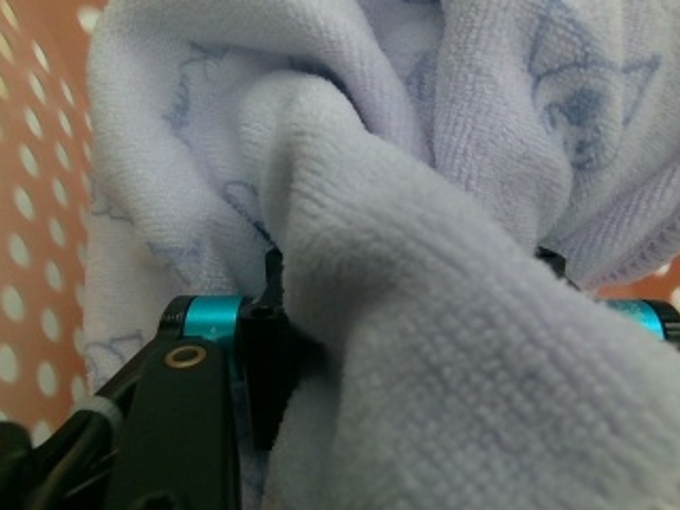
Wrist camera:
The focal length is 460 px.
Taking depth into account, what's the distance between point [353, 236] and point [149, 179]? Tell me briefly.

approx 5.7cm

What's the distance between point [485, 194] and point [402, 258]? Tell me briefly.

~3.9cm

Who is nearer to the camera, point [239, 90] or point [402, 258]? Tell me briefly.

That's point [402, 258].

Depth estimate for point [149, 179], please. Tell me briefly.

Somewhere near 10.6cm.

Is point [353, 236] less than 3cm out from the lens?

no

